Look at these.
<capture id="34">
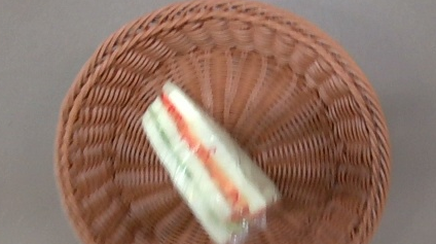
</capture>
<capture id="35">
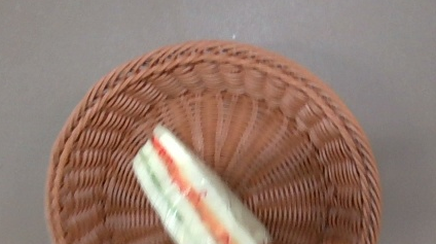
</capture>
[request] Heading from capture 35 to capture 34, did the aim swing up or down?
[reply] Down
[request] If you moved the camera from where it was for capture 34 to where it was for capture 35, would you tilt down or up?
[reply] Up
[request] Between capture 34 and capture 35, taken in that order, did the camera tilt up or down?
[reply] Up
